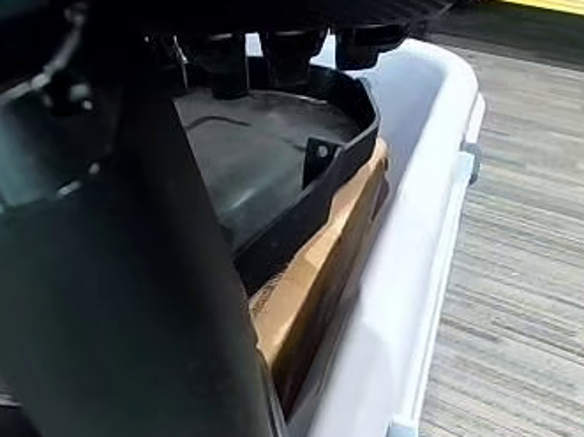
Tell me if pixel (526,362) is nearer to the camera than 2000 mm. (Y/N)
Y.
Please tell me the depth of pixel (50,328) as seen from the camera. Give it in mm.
58 mm.
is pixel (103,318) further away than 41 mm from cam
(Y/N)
Y.
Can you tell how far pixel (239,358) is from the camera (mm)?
75 mm.
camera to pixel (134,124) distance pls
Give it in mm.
57 mm.
